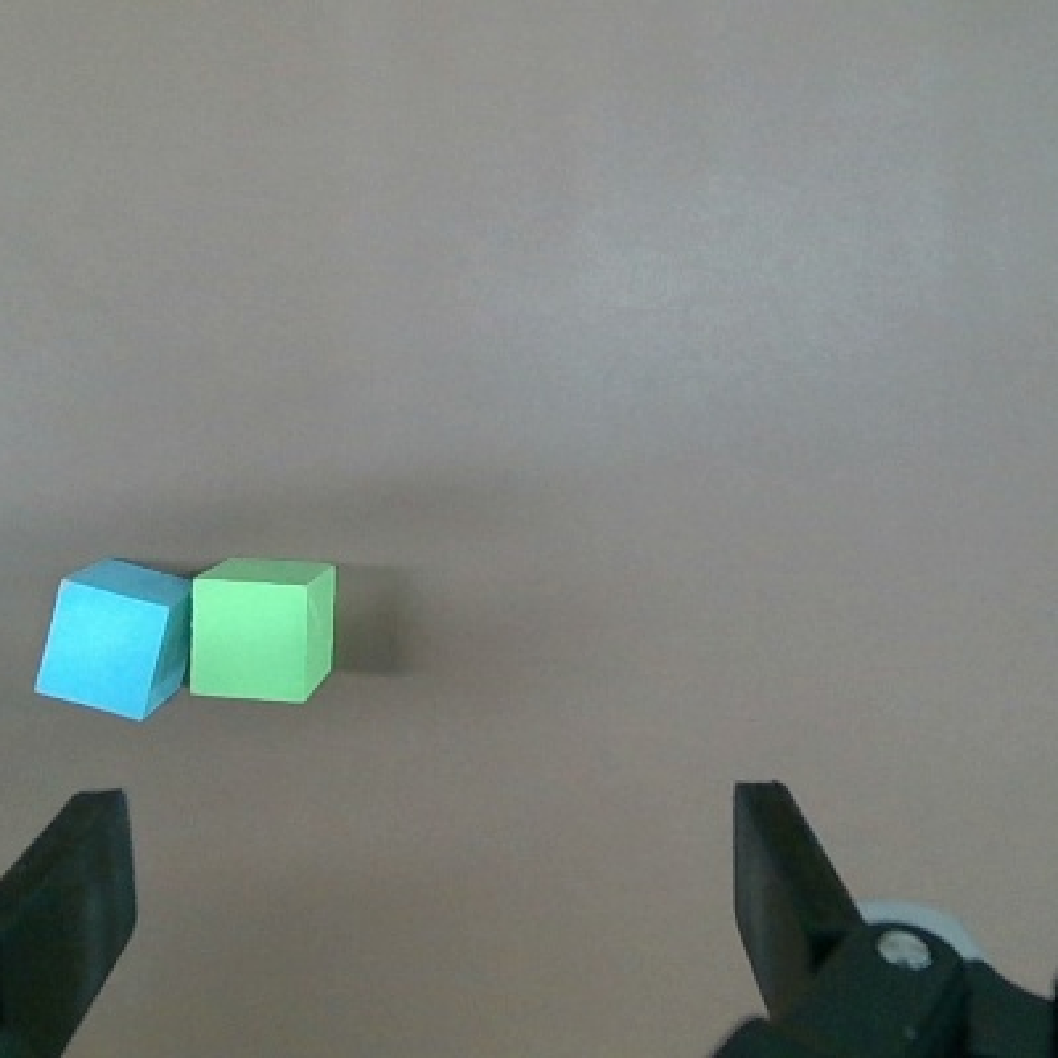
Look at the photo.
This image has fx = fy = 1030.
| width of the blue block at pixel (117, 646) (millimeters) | 70 |
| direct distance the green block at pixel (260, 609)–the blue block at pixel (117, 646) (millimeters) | 77 |
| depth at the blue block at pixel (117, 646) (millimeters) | 520 |
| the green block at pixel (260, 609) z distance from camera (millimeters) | 514 |
